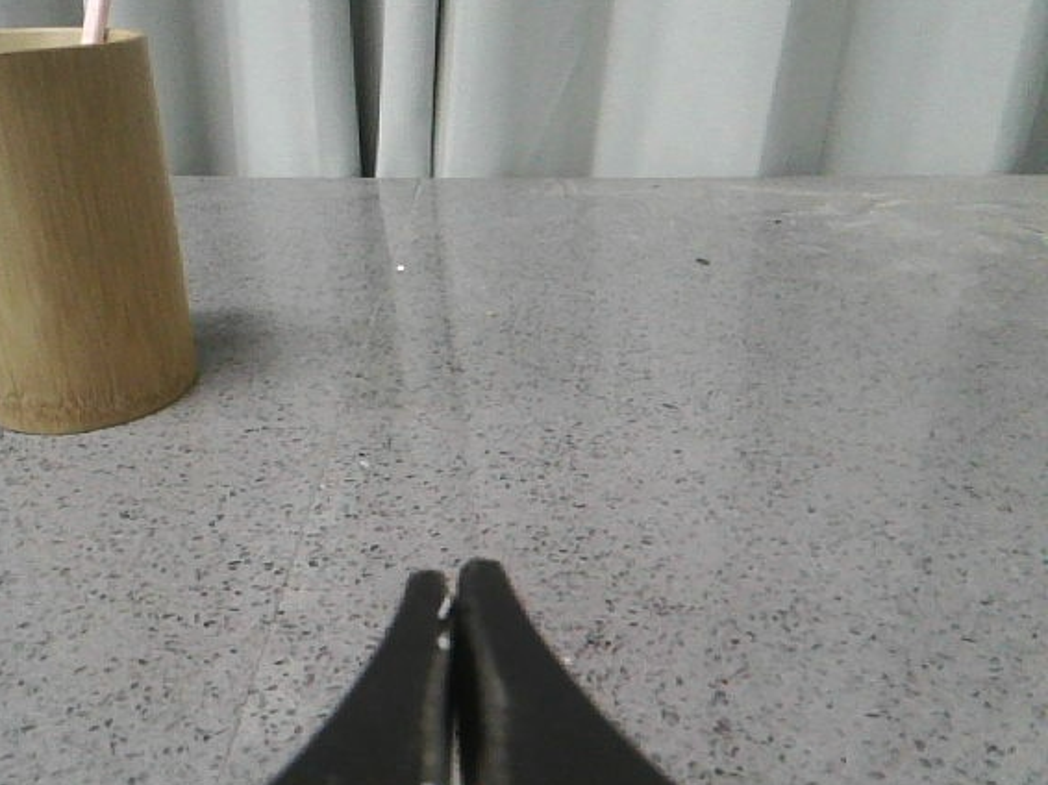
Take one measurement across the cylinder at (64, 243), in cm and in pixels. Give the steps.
Physical size ≈ 14.9 cm
Opposite edges: (7, 29), (113, 426)
Size in pixels = sqrt((113 - 7)^2 + (426 - 29)^2) = 411 px
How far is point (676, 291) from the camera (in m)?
0.45
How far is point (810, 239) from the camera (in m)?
0.52
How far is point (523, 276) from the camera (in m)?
0.47
